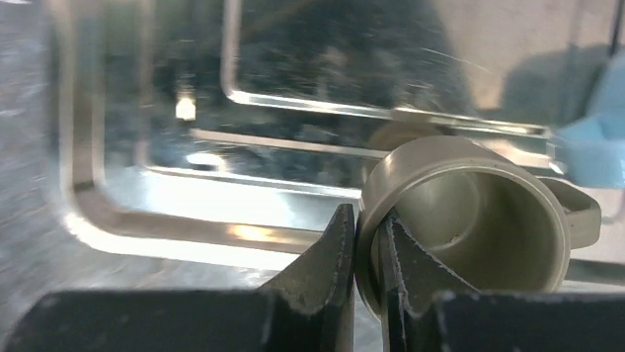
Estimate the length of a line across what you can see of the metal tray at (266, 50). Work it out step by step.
Real size ~ 27.9 cm
Edge pixels: (52, 96), (586, 96)
Size in pixels = 586 - 52 = 534 px
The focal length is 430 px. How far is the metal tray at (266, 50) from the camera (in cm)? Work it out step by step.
Depth = focal length * real size / size in pixels = 430 * 27.9 / 534 = 22.5 cm
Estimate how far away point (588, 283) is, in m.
0.23
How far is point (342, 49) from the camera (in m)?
0.22
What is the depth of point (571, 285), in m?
0.23
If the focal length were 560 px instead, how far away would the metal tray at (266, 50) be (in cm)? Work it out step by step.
Depth = focal length * real size / size in pixels = 560 * 27.9 / 534 = 29.3 cm
